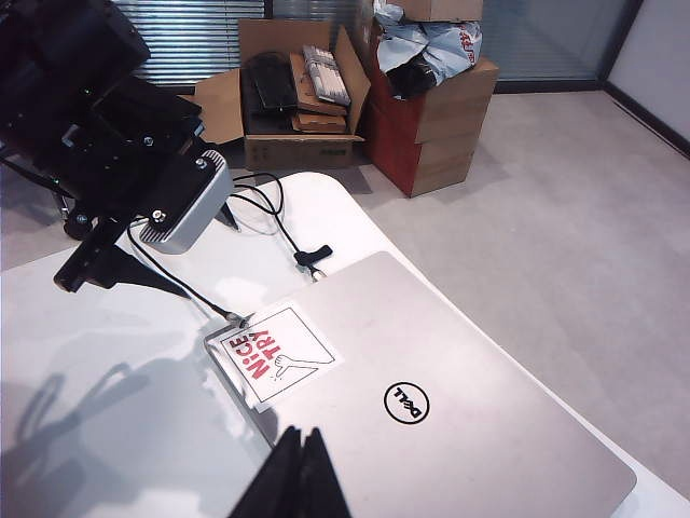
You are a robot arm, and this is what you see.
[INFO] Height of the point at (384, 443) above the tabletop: 2 centimeters
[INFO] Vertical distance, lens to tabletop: 40 centimeters
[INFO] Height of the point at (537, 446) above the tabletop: 2 centimeters
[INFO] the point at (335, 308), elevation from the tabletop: 2 centimeters
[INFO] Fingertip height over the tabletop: 31 centimeters
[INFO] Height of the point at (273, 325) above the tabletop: 2 centimeters
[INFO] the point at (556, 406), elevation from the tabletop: 2 centimeters
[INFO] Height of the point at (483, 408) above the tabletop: 2 centimeters
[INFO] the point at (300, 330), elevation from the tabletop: 2 centimeters
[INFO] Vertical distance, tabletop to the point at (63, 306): 0 centimeters
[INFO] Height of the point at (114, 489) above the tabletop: 0 centimeters
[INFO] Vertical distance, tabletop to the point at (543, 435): 2 centimeters
